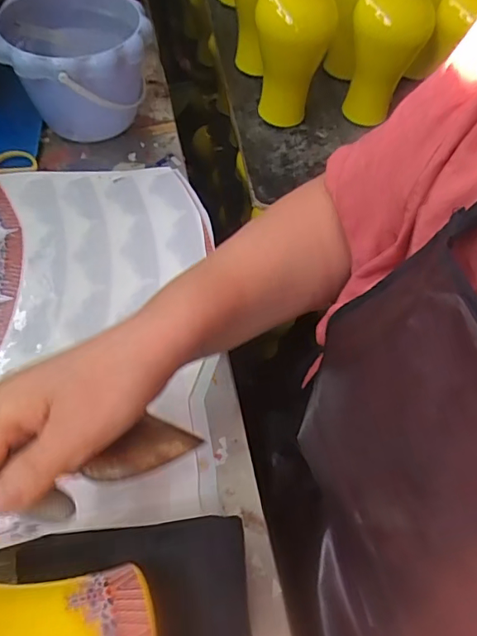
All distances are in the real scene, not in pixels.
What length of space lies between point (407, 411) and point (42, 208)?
421mm

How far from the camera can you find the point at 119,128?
1.864 ft

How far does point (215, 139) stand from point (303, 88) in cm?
54.6

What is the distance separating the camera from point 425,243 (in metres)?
0.252

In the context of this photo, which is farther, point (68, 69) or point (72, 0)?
point (72, 0)

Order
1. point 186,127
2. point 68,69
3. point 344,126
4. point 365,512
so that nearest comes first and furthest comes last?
point 365,512 < point 68,69 < point 344,126 < point 186,127

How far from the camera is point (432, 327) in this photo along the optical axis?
0.711 feet

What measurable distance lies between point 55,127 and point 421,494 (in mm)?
525

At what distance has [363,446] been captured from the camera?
255mm

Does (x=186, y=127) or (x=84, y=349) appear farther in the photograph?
(x=186, y=127)

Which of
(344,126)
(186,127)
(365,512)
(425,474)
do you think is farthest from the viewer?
(186,127)

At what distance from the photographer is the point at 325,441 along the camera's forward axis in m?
0.289

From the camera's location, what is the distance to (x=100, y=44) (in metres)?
0.575

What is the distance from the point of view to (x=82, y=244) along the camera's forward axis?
492 mm

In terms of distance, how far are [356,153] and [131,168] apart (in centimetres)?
29.4

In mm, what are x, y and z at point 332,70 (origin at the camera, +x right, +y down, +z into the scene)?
(150, -394, 778)

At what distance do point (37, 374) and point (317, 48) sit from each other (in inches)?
23.25

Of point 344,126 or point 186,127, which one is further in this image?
point 186,127

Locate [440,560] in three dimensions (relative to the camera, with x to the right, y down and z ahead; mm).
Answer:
(86, 103, 213)

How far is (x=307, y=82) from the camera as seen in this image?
0.700m

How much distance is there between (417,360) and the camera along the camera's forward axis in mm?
225

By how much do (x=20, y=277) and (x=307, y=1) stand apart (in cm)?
47.7

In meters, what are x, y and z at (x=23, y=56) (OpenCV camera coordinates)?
(-0.196, -0.239, 0.453)
